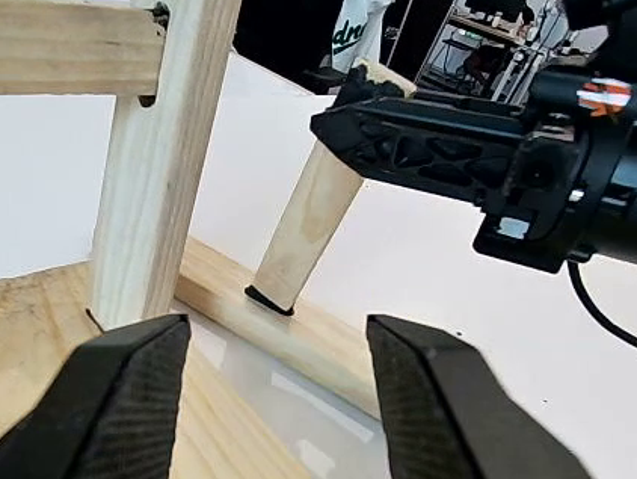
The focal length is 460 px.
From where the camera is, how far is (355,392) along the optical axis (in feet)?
0.730

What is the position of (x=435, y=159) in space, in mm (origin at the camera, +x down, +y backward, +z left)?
(-27, -171, -41)

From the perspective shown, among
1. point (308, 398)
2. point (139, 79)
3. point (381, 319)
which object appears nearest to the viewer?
point (381, 319)

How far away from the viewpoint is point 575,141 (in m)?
0.151

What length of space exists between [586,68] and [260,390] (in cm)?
17.7

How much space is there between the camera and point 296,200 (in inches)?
8.44

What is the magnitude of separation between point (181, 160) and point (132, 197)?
2.5cm

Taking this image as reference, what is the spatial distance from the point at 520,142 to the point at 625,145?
2.8 cm

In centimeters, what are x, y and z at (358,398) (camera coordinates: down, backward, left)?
(7.9, -22.2, -2.0)

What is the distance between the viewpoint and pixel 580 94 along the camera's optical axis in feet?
0.499

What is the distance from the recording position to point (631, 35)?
0.471 feet

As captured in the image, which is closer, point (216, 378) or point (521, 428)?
point (521, 428)

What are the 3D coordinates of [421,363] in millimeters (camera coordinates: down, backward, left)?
(19, -71, -16)

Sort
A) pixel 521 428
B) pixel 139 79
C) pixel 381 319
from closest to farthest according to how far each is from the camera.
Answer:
pixel 521 428, pixel 381 319, pixel 139 79

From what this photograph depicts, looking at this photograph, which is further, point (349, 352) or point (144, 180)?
point (349, 352)

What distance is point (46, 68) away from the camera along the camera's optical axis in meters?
0.130

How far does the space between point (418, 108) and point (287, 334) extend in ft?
0.405

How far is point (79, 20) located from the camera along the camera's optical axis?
0.133m

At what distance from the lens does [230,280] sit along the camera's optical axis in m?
0.256

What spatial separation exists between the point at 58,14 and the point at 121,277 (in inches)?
3.55

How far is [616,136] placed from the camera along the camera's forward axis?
15.0cm

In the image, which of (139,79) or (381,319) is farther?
(139,79)
